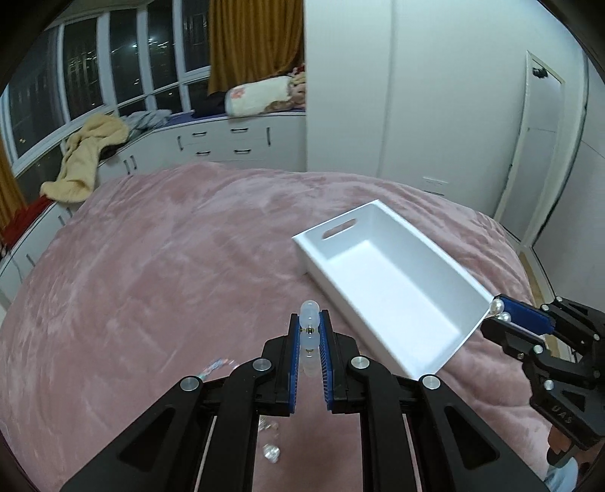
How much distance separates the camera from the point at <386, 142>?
It's about 41.6 inches away.
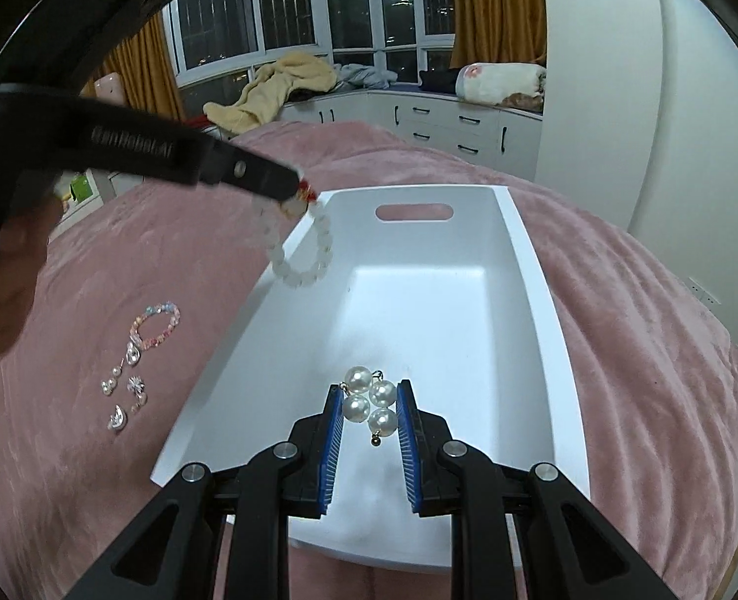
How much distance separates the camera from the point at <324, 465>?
It's about 2.9 inches away.
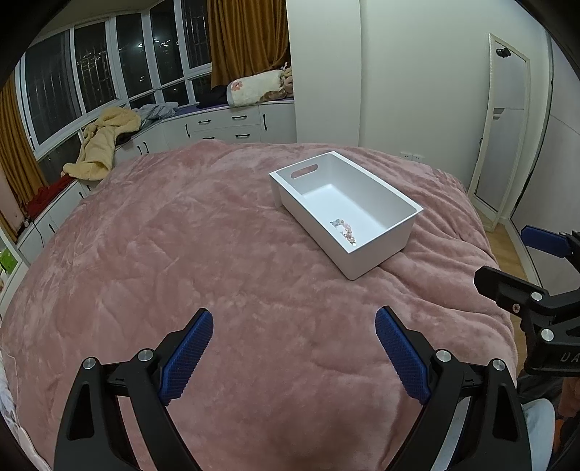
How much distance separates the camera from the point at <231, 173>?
It's about 26.1 inches away.
